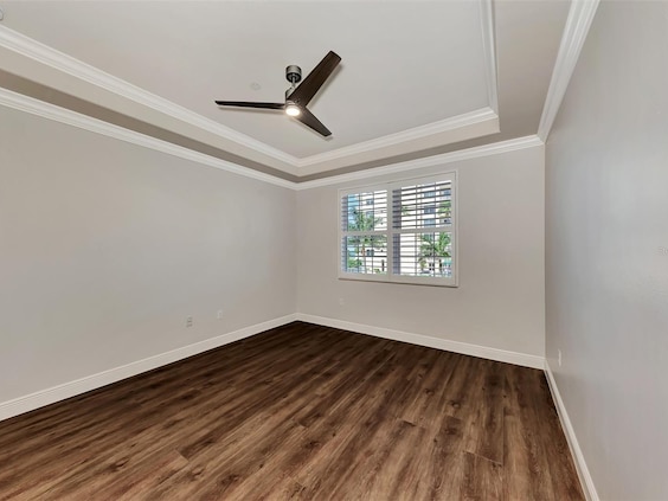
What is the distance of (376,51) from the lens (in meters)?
2.07

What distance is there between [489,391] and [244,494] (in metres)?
2.22

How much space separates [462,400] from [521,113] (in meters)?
2.60

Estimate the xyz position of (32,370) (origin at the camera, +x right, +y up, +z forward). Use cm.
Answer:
(-249, -99, 216)

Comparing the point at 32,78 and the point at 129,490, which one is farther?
the point at 32,78

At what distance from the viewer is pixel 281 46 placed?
1986 mm

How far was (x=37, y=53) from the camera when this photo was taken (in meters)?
1.91

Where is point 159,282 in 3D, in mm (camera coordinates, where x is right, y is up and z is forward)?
(-1987, -361, 3041)

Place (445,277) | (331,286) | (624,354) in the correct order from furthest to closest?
1. (331,286)
2. (445,277)
3. (624,354)

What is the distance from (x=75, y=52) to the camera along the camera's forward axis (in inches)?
77.5

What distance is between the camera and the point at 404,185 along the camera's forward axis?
4002mm

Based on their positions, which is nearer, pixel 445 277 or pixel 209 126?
pixel 209 126

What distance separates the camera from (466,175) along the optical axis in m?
3.54

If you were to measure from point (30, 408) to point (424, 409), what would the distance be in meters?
3.23

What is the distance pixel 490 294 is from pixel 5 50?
4.81m

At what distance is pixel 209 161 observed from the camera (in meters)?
3.54

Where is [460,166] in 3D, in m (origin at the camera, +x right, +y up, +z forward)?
(1.57, 1.06, 3.58)

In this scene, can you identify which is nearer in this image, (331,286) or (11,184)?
(11,184)

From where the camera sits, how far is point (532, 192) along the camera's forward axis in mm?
3159

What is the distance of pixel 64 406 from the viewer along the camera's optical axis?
7.28 feet

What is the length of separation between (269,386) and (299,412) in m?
0.53

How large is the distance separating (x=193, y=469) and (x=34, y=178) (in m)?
2.59

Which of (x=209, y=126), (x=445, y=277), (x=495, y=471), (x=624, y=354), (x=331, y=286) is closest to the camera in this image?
(x=624, y=354)
